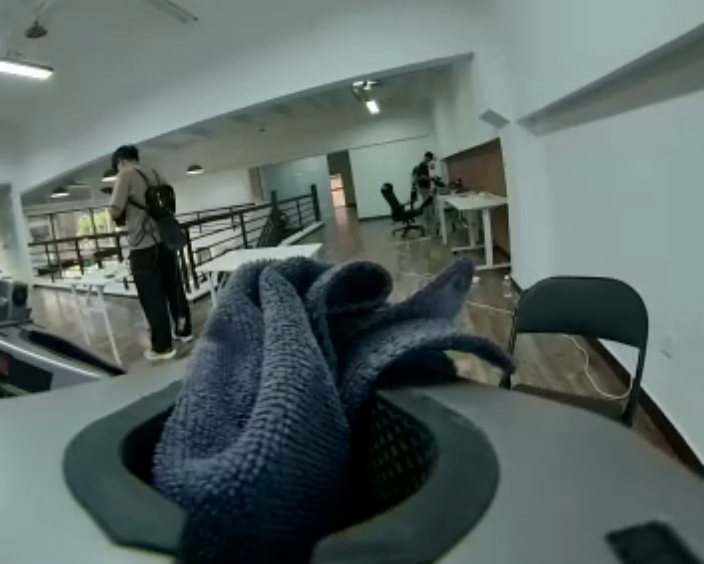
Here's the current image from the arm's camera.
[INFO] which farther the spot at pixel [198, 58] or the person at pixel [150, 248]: The spot at pixel [198, 58]
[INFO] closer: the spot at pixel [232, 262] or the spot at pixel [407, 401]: The spot at pixel [407, 401]
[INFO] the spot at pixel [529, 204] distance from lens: 8 feet
